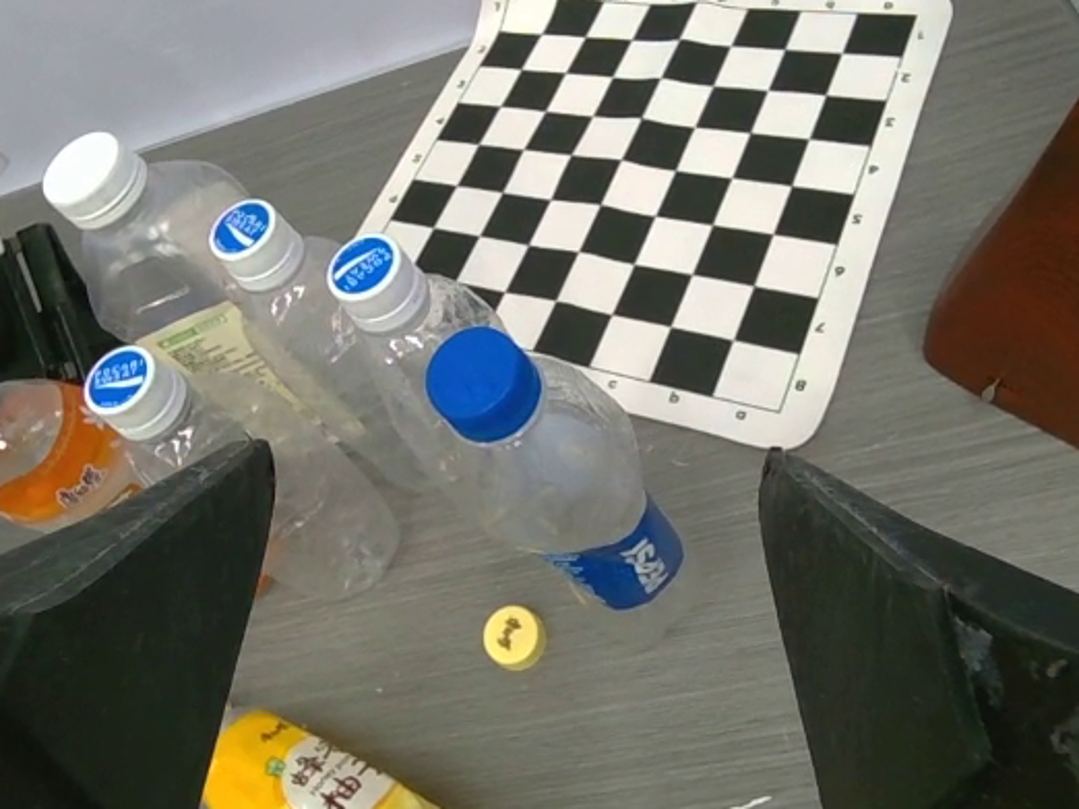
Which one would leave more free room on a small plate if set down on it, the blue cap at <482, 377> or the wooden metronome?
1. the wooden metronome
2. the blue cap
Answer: 2
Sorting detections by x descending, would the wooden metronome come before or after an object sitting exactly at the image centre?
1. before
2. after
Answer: 1
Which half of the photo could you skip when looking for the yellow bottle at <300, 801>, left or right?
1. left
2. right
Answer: 2
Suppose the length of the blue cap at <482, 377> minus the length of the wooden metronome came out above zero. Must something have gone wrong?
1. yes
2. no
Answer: 1
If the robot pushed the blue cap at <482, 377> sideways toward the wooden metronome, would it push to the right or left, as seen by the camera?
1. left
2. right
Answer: 2
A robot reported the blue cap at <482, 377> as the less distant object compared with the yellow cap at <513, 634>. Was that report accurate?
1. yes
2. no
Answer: 1
